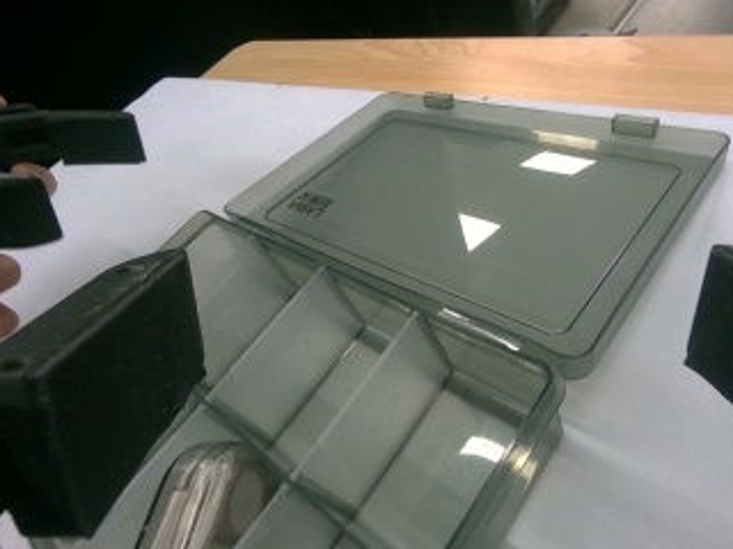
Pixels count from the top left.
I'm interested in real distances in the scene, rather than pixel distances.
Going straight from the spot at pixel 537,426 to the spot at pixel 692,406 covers 61 millimetres.
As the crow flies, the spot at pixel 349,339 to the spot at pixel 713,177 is 165 millimetres.
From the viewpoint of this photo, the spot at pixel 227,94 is 458 millimetres away.
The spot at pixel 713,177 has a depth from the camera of 191 millimetres.
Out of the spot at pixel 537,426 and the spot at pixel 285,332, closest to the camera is the spot at pixel 537,426.
